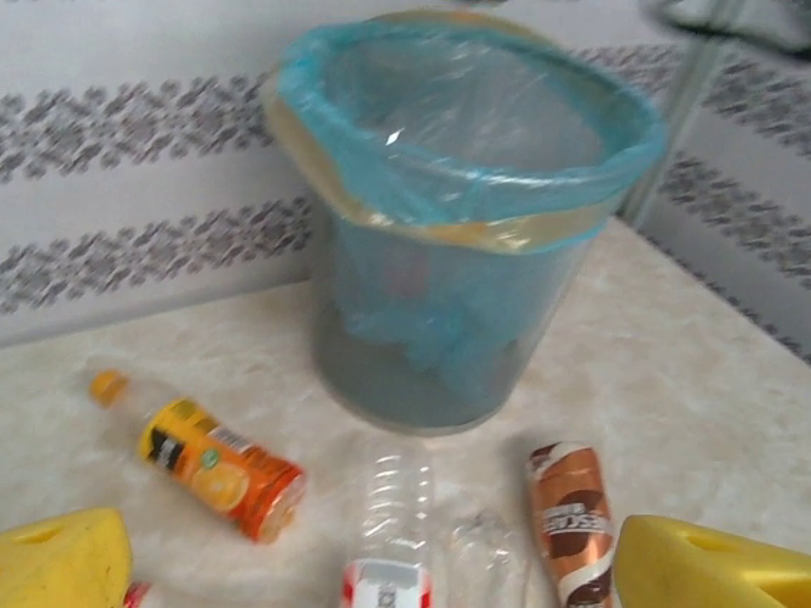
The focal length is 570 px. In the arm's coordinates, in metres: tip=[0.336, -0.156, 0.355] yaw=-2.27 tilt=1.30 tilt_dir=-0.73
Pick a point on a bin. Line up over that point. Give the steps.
Bin: pixel (417, 306)
Spot straight below the gripper: below the image
Gap right in the image ≈ 0.053 m
Gap up in the image ≈ 0.279 m
Image right, in the arm's axes = (cos(yaw), sin(yaw)) = (cos(-2.27), sin(-2.27)) = (-0.644, -0.765)
Image up, in the arm's axes = (-sin(yaw), cos(yaw)) = (0.765, -0.644)
Move = gap right · image right + gap up · image up = 0.053 · (-0.644, -0.765) + 0.279 · (0.765, -0.644) = (0.179, -0.220) m
Goal = tip + move = (0.336, -0.156) + (0.179, -0.220) = (0.515, -0.376) m
Distance to move = √(0.179² + (-0.220)²) = 0.284 m
Lined up already (within 0.02 m)? 0.284 ≥ 0.02, so no
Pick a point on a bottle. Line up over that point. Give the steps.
Bottle: pixel (255, 487)
Spot straight below the gripper: below the image
Gap right in the image ≈ -0.051 m
Gap up in the image ≈ 0.182 m
Image right, in the arm's axes = (cos(yaw), sin(yaw)) = (cos(-2.27), sin(-2.27)) = (-0.644, -0.765)
Image up, in the arm's axes = (-sin(yaw), cos(yaw)) = (0.765, -0.644)
Move = gap right · image right + gap up · image up = -0.051 · (-0.644, -0.765) + 0.182 · (0.765, -0.644) = (0.172, -0.078) m
Goal = tip + move = (0.336, -0.156) + (0.172, -0.078) = (0.508, -0.234) m
Distance to move = √(0.172² + (-0.078)²) = 0.189 m
Lined up already (within 0.02 m)? 0.189 ≥ 0.02, so no
